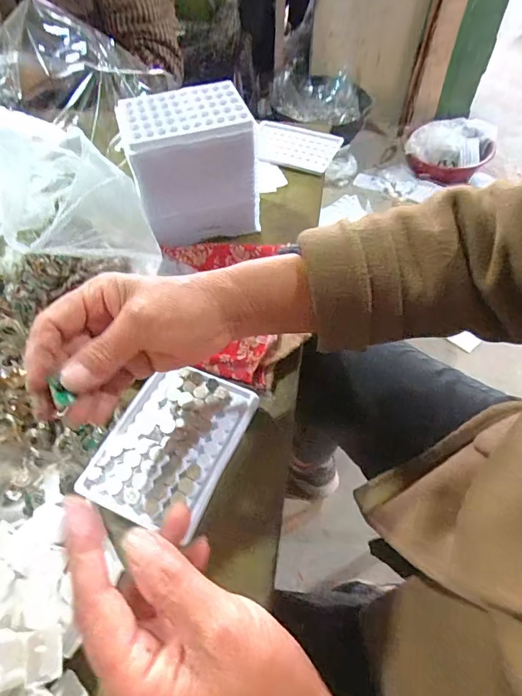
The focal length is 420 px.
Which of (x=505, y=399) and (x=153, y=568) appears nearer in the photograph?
(x=153, y=568)

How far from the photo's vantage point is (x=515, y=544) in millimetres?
199

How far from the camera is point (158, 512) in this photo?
0.30 metres

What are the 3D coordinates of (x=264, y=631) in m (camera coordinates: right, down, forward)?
(0.001, 0.123, 0.181)

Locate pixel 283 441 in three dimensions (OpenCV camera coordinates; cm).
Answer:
(1.9, 7.9, 35.2)

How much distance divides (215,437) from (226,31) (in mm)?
1638

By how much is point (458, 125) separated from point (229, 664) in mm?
1952

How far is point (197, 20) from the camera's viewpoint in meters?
1.43

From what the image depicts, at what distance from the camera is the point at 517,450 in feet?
0.71

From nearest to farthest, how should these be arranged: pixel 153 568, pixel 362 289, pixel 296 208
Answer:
1. pixel 153 568
2. pixel 362 289
3. pixel 296 208

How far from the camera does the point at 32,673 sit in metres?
0.24

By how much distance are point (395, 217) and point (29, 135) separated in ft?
1.09

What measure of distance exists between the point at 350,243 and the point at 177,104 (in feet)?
0.88

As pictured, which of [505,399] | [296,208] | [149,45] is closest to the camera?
[505,399]

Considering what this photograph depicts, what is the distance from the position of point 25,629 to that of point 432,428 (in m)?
0.41

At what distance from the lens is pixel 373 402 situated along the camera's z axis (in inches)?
18.80

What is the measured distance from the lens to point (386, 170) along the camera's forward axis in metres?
1.71

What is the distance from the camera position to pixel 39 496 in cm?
30.8

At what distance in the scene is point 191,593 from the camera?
0.593 feet

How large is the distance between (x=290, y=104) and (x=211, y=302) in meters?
1.72

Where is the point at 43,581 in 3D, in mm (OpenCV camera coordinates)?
(-142, 152, 271)

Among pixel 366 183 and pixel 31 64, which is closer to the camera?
pixel 31 64

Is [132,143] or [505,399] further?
[505,399]
